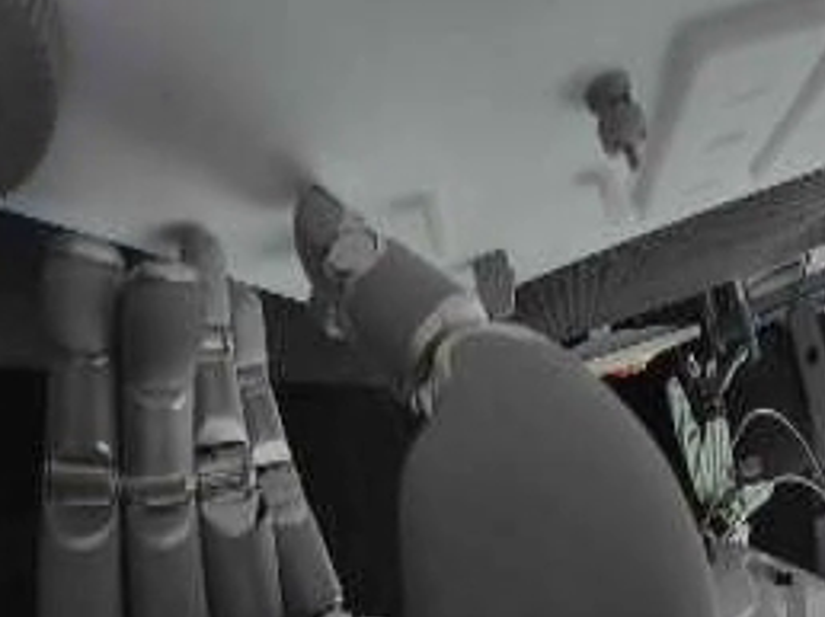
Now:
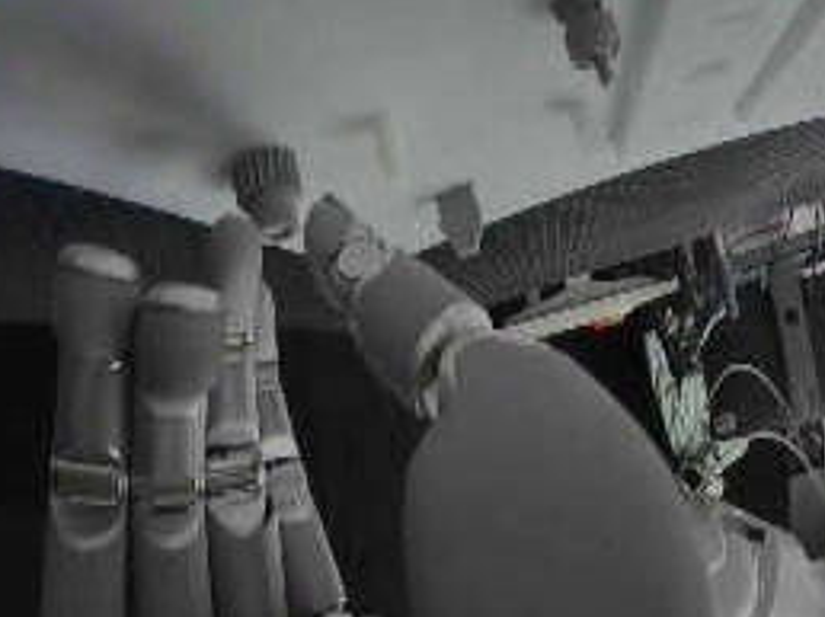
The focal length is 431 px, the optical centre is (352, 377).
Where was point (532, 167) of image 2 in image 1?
[561, 233]
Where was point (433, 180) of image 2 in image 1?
[471, 248]
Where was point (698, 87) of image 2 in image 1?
[715, 155]
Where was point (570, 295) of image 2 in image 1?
[594, 345]
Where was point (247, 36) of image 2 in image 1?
[320, 128]
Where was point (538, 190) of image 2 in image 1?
[566, 252]
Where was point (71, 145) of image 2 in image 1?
[148, 215]
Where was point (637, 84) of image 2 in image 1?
[661, 159]
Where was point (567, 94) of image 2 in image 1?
[594, 168]
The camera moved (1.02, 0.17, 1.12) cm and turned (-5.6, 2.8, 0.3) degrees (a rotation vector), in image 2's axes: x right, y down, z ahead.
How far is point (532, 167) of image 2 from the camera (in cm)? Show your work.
Match in image 1: (561, 233)
Lens distortion: too large to triangulate
Depth: about 18.4 cm
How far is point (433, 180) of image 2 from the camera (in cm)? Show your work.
Match in image 1: (471, 248)
Lens distortion: too large to triangulate
Depth: about 17.7 cm
